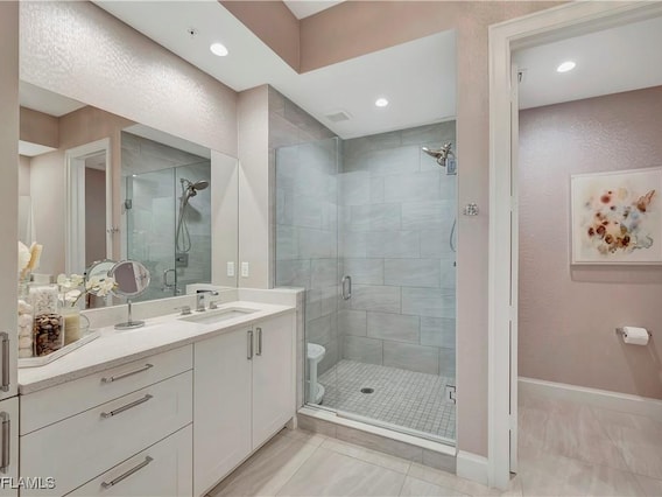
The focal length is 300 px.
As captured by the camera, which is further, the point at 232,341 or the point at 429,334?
the point at 429,334

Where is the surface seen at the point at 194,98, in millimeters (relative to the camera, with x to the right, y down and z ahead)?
(-966, -1065, 2214)

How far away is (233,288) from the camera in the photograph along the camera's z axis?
2.46m

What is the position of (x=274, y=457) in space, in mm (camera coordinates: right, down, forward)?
(-345, 1303, 1907)

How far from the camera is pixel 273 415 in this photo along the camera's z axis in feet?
6.63

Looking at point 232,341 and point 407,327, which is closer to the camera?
point 232,341

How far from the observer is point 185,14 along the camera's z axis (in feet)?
5.68

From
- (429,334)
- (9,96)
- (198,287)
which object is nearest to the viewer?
(9,96)

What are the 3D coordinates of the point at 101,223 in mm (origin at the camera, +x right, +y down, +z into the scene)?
(-1265, -139, 1758)

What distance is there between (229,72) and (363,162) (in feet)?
5.21

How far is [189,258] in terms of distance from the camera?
2217 mm

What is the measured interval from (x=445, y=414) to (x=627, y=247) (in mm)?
1923

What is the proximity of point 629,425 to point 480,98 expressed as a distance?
2565 mm

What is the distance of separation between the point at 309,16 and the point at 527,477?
326cm

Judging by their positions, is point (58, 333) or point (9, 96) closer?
point (9, 96)

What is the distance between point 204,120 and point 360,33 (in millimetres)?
1258

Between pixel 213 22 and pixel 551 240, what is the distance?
2.96m

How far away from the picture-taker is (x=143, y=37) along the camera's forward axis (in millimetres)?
1920

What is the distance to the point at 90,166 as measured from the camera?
172 cm

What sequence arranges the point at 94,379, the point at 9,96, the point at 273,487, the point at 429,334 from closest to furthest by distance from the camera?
the point at 9,96, the point at 94,379, the point at 273,487, the point at 429,334

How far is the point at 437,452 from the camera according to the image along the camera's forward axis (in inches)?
68.4

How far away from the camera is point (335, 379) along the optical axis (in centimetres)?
277

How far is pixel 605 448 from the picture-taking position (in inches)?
73.3
